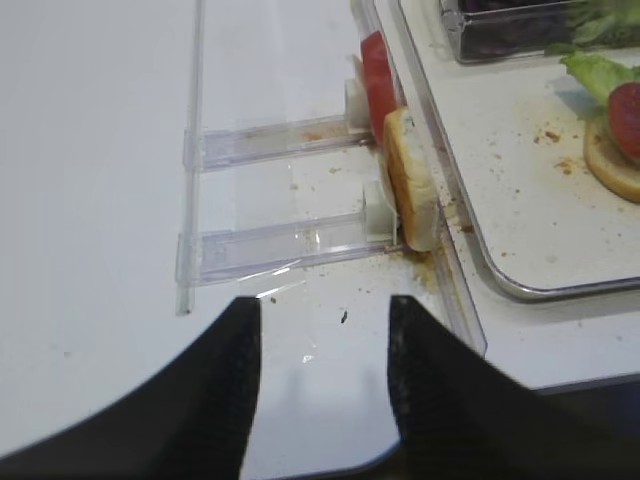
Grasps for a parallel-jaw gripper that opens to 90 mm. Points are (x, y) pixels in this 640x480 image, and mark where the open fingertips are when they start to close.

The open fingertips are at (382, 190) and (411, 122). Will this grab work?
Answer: No

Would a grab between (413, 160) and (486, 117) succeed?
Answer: No

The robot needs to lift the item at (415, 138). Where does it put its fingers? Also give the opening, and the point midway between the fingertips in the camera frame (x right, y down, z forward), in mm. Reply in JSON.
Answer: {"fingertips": [[357, 183], [455, 165]], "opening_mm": 60, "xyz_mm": [51, -26, 296]}

